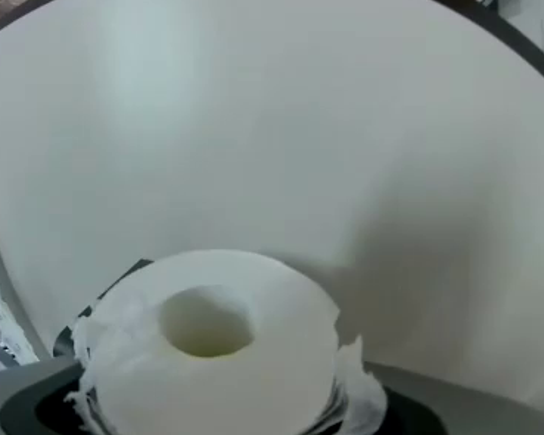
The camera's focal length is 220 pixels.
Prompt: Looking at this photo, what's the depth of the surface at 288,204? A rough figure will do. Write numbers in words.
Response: thirteen centimetres

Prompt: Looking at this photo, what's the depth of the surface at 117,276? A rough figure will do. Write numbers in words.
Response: seventeen centimetres

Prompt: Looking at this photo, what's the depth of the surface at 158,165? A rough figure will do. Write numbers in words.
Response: thirteen centimetres

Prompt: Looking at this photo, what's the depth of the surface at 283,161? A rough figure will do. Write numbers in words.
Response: twelve centimetres

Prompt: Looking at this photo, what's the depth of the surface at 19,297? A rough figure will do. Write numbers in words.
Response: twenty-four centimetres

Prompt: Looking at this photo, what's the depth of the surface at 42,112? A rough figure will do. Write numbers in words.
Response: twelve centimetres

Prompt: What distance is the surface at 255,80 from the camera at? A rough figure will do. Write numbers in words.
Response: eleven centimetres

